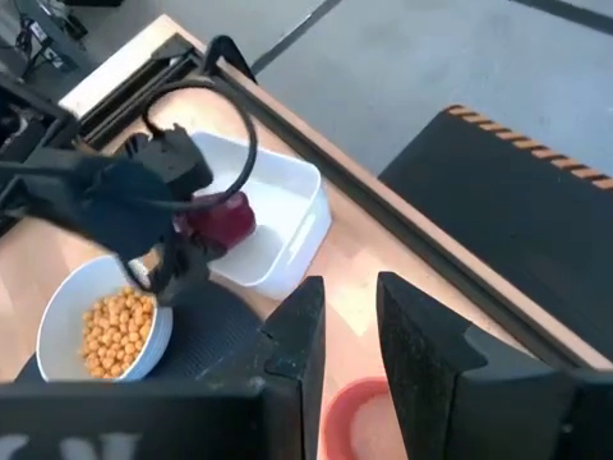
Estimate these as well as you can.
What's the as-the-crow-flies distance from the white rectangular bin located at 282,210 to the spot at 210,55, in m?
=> about 0.289 m
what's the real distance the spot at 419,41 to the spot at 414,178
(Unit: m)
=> about 0.651 m
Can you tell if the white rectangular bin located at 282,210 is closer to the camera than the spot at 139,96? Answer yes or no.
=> yes
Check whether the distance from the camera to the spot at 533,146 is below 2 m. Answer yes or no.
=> yes
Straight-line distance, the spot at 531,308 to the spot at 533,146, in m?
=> about 1.051 m
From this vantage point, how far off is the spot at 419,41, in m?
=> about 1.606 m
